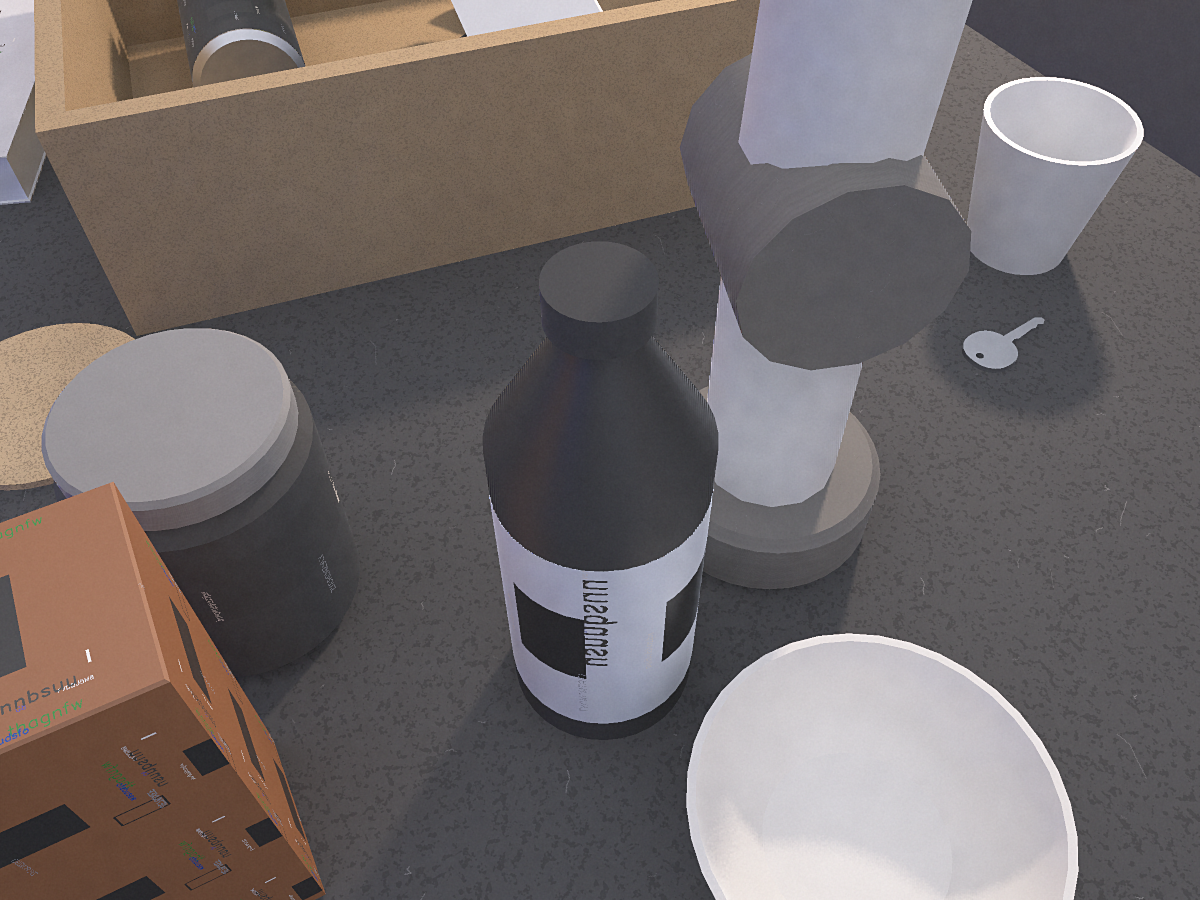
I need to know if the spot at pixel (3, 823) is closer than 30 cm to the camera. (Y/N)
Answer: Y
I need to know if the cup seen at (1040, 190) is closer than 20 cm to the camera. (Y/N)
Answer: N
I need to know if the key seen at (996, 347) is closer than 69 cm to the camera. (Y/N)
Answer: Y
